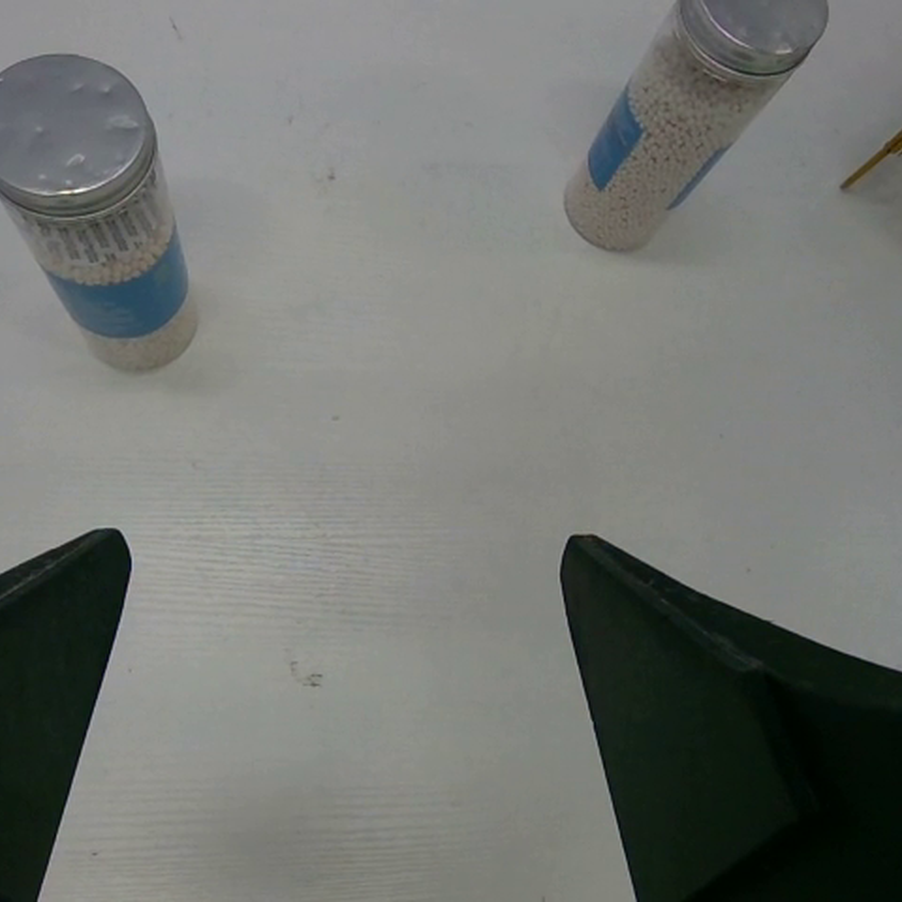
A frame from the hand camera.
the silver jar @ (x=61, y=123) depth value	23.8 cm
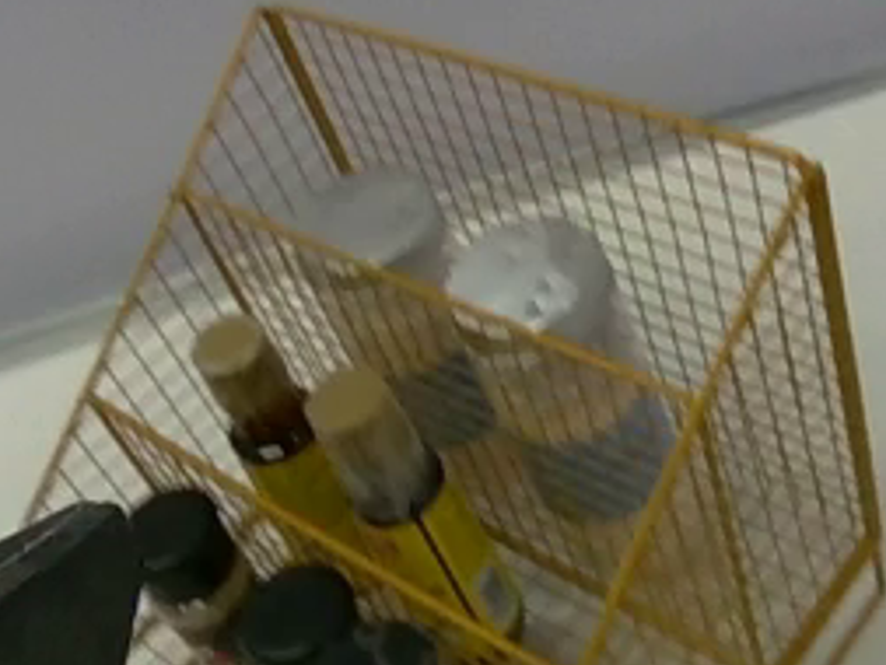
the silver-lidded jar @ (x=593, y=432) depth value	48.5 cm
